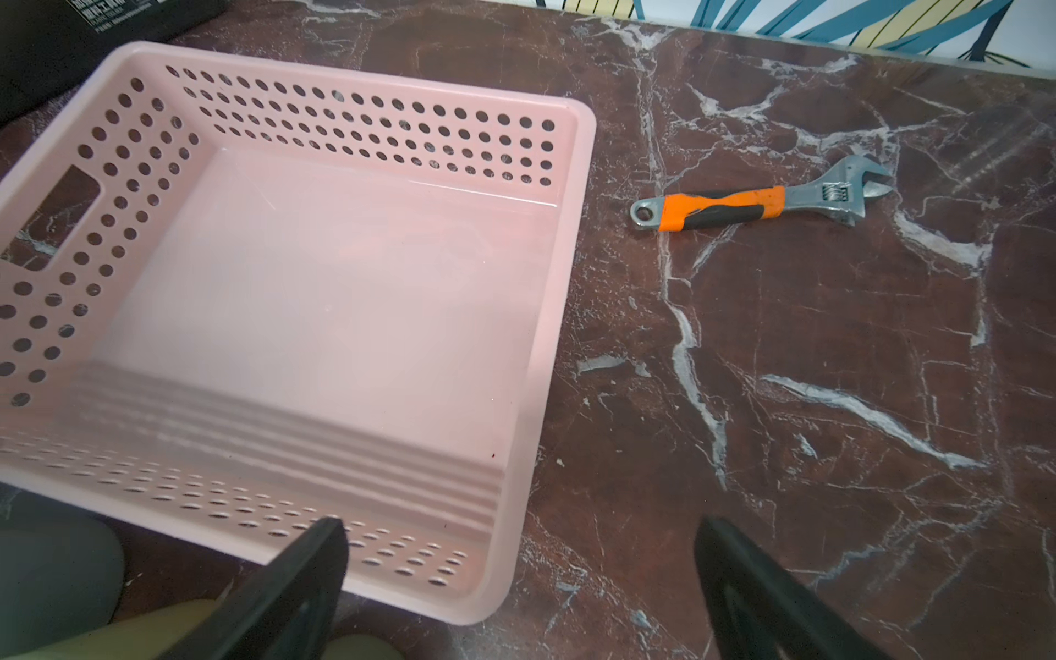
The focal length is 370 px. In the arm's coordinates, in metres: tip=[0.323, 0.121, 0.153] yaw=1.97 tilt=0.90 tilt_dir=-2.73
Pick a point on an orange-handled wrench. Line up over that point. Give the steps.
Orange-handled wrench: at (743, 204)
Going straight down, the gripper lands at: (523, 526)
Error right in the picture ≈ 0.165 m
Error up in the picture ≈ 0.202 m
Picture right, in the arm's axes = (cos(yaw), sin(yaw)) = (cos(1.97), sin(1.97)) = (-0.389, 0.921)
Picture up, in the arm's axes = (-sin(yaw), cos(yaw)) = (-0.921, -0.389)
Move = error right × picture right + error up × picture up = 0.165 × (-0.389, 0.921) + 0.202 × (-0.921, -0.389) = (-0.250, 0.073) m
New position = tip + move = (0.323, 0.121) + (-0.250, 0.073) = (0.073, 0.194) m
Distance to move = √((-0.250)² + 0.073²) = 0.260 m
Already lined up (within 0.02 m)? 0.260 ≥ 0.02, so no
